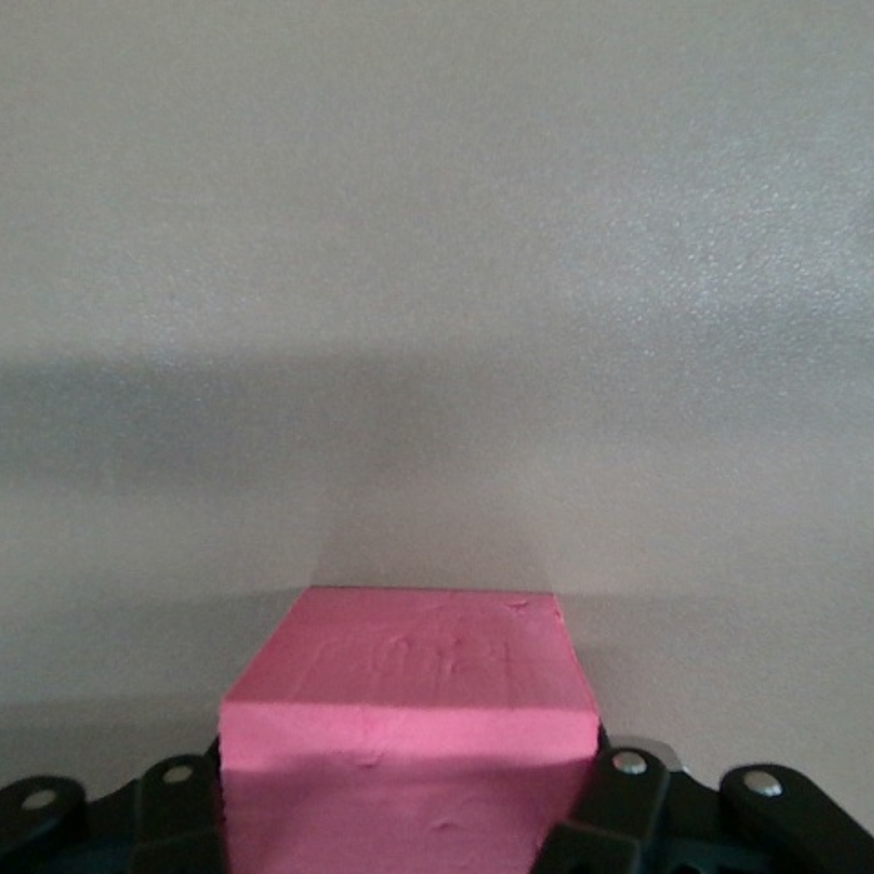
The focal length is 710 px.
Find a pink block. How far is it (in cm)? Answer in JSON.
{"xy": [408, 732], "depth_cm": 10.8}
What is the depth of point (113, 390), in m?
0.16
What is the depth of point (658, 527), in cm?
16.5
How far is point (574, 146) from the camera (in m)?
0.15
